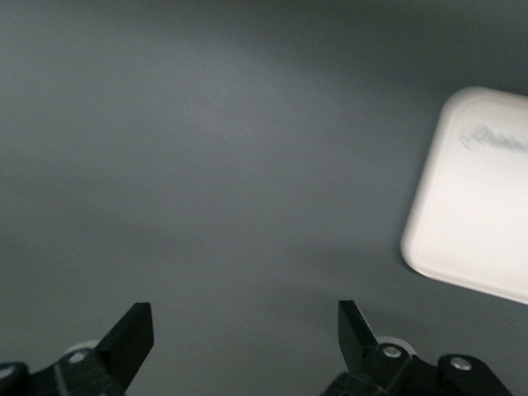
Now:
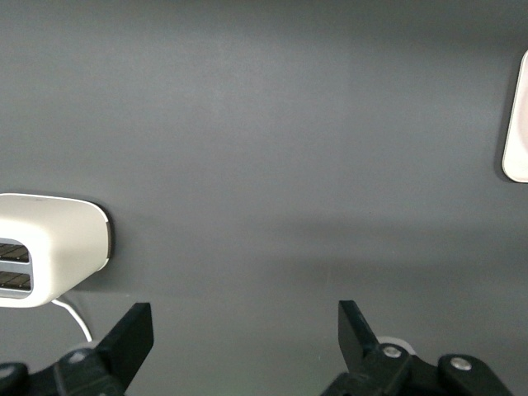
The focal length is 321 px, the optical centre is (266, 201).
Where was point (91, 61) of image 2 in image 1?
out of view
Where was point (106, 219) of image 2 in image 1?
out of view
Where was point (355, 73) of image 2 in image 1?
[230, 88]
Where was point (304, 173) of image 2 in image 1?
[151, 200]
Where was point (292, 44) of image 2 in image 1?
[159, 38]
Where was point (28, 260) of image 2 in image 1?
out of view
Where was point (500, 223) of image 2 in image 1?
[392, 322]
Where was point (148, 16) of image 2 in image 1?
out of view
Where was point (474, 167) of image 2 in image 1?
[367, 240]
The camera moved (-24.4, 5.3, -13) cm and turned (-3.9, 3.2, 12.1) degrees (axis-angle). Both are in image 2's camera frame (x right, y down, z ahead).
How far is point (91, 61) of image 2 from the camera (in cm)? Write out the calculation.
Match in image 1: out of view, so can't triangulate
Depth by eye ≈ 53.4 cm
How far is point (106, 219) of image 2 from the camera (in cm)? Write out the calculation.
Match in image 1: out of view, so can't triangulate
Depth by eye ≈ 57.3 cm
